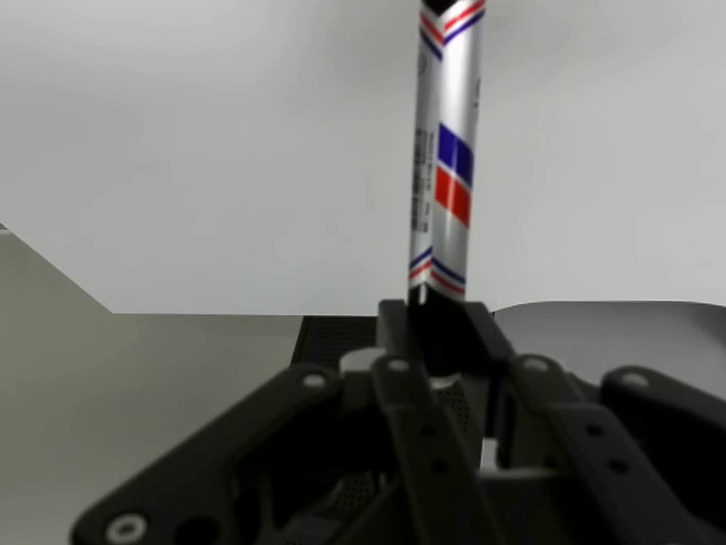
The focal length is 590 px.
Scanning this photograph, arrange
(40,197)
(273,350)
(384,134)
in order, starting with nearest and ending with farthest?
(384,134), (40,197), (273,350)

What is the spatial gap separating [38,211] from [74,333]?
629 millimetres

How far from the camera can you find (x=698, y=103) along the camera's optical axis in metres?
0.348

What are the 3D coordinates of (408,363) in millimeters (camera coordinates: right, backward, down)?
(10, -128, 19)

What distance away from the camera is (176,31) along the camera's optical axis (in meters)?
0.371

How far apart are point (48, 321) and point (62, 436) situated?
0.277 m

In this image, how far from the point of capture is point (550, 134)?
387mm

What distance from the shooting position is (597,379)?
817mm

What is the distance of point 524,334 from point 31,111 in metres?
0.685

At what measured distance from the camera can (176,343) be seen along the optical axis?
3.471 ft

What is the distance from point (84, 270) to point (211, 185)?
287 mm

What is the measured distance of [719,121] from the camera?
0.355 meters

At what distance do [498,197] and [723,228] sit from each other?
154mm

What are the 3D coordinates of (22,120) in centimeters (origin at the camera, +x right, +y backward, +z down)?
(-28.2, -47.6, -12.6)

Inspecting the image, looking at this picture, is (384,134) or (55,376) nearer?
(384,134)

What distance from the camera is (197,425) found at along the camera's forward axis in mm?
955

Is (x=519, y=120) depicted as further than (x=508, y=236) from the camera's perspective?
No

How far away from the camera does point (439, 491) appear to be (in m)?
0.083

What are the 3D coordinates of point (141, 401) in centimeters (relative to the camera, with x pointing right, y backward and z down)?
(-38.6, -101.4, 22.4)

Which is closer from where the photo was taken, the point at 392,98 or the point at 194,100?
the point at 392,98

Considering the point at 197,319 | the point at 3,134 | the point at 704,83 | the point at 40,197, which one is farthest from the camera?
the point at 197,319

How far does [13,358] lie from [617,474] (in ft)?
4.315

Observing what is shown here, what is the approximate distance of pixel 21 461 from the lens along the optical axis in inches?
40.23
